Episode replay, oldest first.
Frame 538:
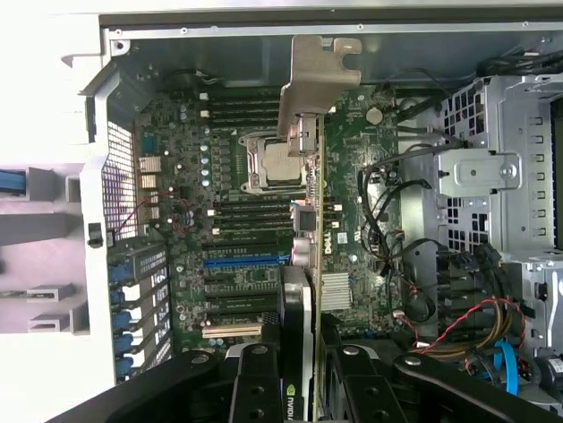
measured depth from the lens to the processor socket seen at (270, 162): 418mm.
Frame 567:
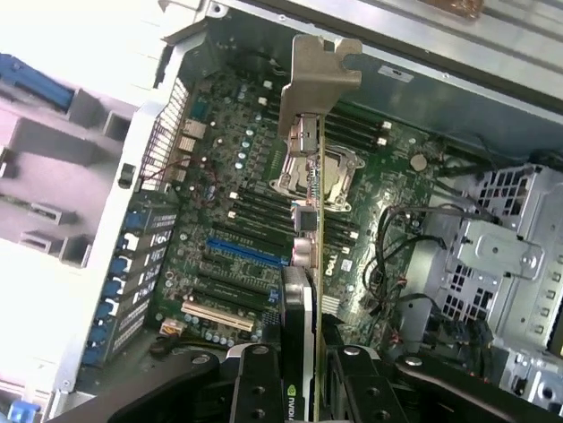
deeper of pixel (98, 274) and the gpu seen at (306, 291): Pixel (98, 274).
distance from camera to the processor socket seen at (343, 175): 423mm.
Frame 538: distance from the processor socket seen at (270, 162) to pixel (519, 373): 326mm.
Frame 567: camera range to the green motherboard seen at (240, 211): 420mm.
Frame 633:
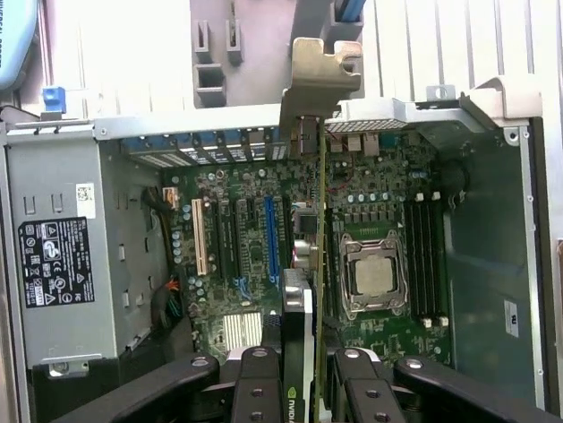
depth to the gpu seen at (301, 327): 125mm.
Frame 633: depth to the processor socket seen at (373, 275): 411mm.
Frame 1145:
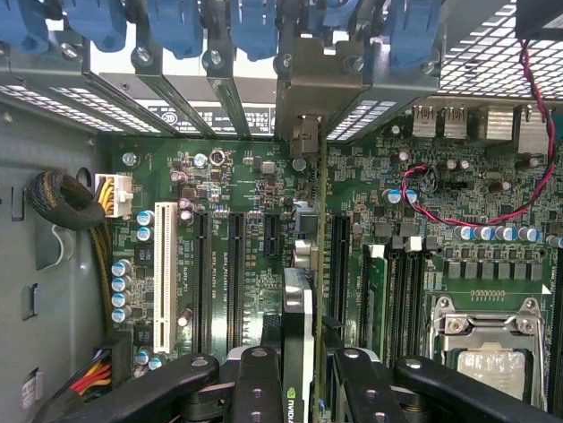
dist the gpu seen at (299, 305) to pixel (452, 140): 146mm.
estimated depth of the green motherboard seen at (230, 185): 210mm.
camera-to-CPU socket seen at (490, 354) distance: 213mm.
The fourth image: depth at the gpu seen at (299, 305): 135mm.
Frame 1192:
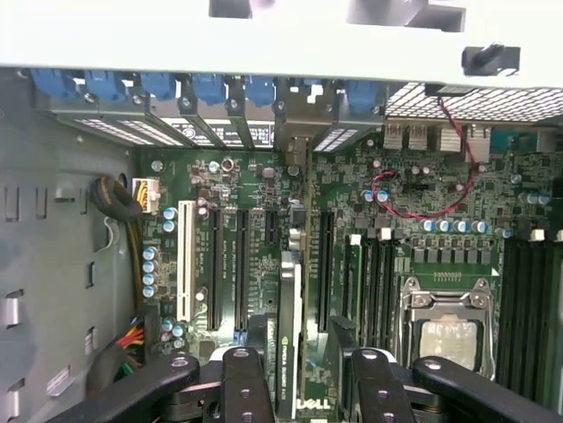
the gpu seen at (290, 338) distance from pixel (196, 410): 101mm.
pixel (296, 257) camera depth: 200mm.
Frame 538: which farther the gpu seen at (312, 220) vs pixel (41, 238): Pixel (41, 238).
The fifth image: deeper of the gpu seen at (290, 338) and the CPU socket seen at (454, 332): The CPU socket.
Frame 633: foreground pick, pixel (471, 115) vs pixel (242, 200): Pixel (471, 115).
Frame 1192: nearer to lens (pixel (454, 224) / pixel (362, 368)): Pixel (362, 368).
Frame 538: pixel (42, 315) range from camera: 421mm.
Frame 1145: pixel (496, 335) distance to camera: 214mm.
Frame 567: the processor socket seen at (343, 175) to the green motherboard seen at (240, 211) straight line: 130mm.
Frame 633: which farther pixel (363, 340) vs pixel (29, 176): Pixel (363, 340).
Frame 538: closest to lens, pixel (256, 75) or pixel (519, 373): Pixel (519, 373).
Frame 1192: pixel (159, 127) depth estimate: 182mm.
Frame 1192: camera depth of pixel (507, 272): 268mm.
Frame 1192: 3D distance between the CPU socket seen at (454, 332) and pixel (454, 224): 82mm.
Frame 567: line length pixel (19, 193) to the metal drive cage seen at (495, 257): 547mm.
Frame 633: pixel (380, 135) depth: 403mm.
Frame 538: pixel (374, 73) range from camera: 395mm.
